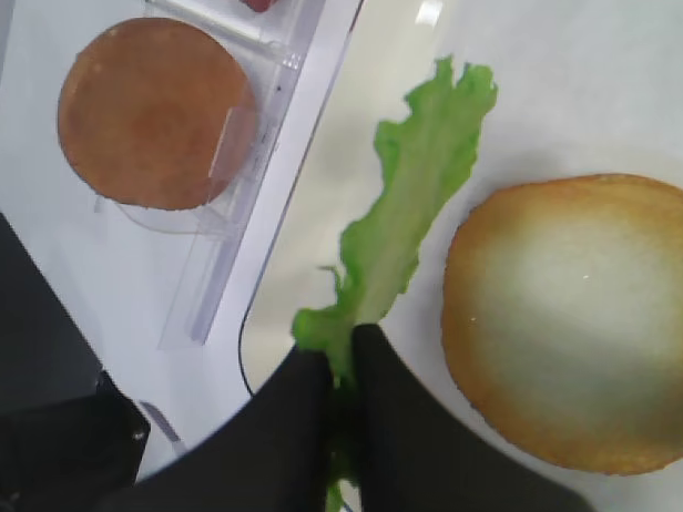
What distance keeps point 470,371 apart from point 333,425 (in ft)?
0.32

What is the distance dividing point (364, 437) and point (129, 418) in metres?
0.40

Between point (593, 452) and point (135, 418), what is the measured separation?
37.3 centimetres

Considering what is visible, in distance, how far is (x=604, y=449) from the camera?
166 mm

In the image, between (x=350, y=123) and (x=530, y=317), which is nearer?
(x=530, y=317)

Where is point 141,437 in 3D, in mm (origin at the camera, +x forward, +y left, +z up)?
(437, 158, -143)

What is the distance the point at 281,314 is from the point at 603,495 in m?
0.16

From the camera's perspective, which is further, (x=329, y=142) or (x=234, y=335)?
(x=234, y=335)

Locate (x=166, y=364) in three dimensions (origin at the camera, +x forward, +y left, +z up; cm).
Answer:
(37.8, 12.0, -7.4)

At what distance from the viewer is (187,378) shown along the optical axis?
1.186 feet

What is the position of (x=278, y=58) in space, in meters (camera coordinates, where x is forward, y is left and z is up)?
(0.291, 0.034, 0.107)

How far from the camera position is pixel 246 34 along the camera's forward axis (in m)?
0.31

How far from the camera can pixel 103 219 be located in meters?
0.44

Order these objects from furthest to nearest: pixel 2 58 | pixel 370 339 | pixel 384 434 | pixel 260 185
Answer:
1. pixel 2 58
2. pixel 260 185
3. pixel 370 339
4. pixel 384 434

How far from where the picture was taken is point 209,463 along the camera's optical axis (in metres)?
0.07

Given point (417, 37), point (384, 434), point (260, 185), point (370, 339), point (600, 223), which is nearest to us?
point (384, 434)

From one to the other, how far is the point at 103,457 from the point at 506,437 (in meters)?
0.35

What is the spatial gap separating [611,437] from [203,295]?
0.816 feet

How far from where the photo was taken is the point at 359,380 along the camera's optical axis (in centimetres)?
9.8

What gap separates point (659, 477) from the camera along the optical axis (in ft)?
0.56

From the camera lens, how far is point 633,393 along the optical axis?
160mm

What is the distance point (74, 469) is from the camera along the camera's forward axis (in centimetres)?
40.6

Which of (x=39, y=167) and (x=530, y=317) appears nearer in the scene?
(x=530, y=317)
